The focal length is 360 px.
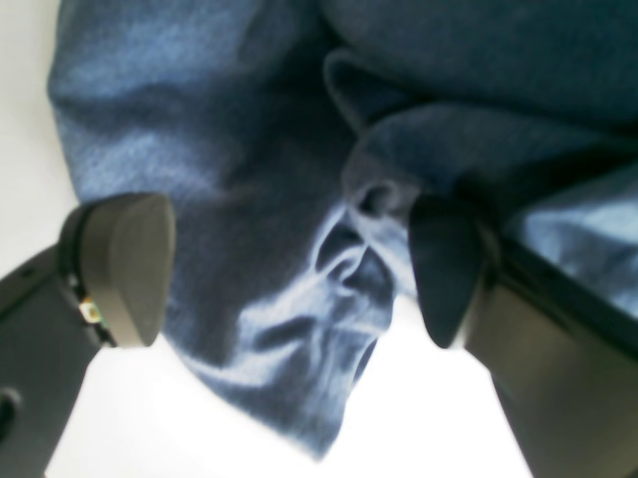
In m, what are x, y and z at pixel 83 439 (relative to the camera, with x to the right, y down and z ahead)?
(-0.103, 0.087, 0.149)

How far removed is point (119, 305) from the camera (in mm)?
74

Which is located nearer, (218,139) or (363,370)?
(218,139)

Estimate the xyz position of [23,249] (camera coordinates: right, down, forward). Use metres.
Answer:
(-0.124, 0.004, 0.143)

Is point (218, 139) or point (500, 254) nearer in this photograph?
point (500, 254)

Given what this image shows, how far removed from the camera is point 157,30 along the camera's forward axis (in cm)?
11.6

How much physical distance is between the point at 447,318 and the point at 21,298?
0.087 m

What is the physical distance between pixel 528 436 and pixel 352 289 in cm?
7.2

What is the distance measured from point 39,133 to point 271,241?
0.370ft

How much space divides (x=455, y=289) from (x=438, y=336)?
0.014 metres

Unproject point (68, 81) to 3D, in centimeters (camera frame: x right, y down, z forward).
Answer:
(-7.6, -4.8, 10.4)

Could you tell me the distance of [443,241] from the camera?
0.288 ft

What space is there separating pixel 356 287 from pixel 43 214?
133 mm

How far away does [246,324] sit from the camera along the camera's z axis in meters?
0.124

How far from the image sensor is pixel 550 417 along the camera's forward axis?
0.068 metres

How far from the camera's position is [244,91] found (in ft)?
0.393

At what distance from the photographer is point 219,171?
0.402 ft

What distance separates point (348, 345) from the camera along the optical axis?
0.463 feet

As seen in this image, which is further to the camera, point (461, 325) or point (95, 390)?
point (95, 390)

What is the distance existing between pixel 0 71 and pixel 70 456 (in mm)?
167

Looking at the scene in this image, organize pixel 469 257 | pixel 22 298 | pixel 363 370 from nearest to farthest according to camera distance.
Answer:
pixel 22 298 < pixel 469 257 < pixel 363 370

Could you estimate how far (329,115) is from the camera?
125 mm

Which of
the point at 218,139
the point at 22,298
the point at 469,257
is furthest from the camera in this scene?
the point at 218,139
